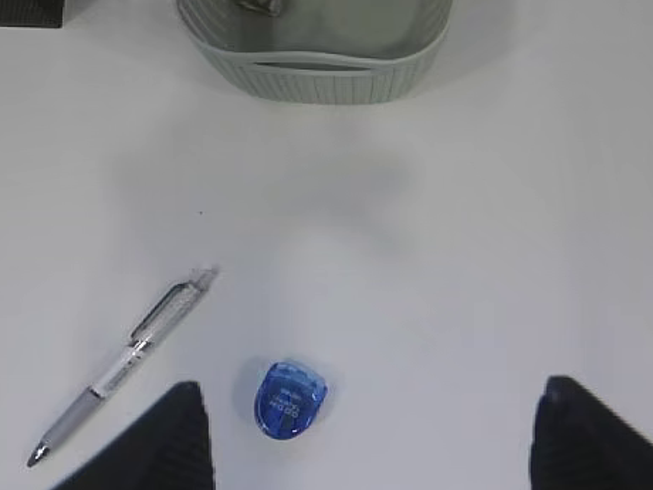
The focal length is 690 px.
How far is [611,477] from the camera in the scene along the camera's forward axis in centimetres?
8.4

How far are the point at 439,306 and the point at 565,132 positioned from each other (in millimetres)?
138

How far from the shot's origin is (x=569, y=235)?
424 mm

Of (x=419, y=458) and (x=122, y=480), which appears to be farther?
(x=419, y=458)

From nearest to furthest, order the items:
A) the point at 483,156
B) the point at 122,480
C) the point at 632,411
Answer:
the point at 122,480, the point at 632,411, the point at 483,156

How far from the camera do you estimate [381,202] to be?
0.44 m

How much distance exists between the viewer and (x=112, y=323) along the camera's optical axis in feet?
1.42

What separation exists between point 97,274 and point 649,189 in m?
0.35

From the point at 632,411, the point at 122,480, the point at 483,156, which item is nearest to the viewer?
the point at 122,480

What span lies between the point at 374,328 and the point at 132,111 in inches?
8.18

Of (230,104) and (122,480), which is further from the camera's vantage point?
(230,104)

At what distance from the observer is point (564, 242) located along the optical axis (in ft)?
1.39

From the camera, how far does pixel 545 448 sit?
0.11 meters

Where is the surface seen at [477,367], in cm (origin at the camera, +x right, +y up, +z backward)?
(9.1, -7.3, -41.3)

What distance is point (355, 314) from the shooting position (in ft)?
1.39

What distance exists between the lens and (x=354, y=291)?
1.401 feet

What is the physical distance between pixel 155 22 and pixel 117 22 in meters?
0.03

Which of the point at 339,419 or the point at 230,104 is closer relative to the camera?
the point at 339,419

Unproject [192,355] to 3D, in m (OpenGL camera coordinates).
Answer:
(-0.080, -0.067, -0.426)

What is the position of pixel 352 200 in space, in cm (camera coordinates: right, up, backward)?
(1.7, 2.8, -43.8)

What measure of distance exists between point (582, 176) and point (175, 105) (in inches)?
10.36

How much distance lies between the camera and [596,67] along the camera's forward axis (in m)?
0.44

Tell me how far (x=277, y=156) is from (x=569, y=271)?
19.6 centimetres
